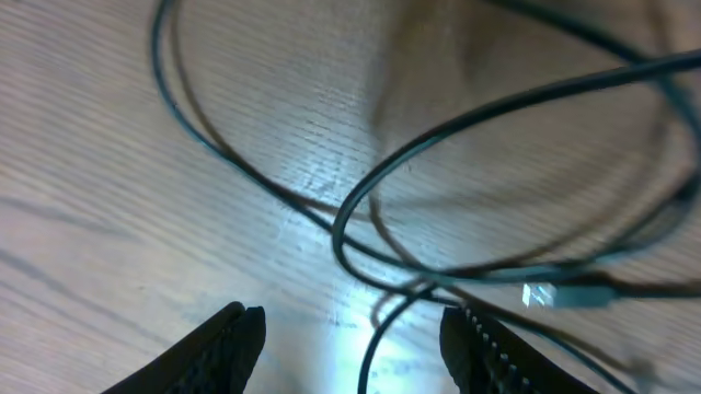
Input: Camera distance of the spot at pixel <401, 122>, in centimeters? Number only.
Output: 16.3
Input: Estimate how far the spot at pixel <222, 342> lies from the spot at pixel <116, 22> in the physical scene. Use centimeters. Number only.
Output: 17.2
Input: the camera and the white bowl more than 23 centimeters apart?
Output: White bowl not visible.
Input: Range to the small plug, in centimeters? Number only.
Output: 17.7
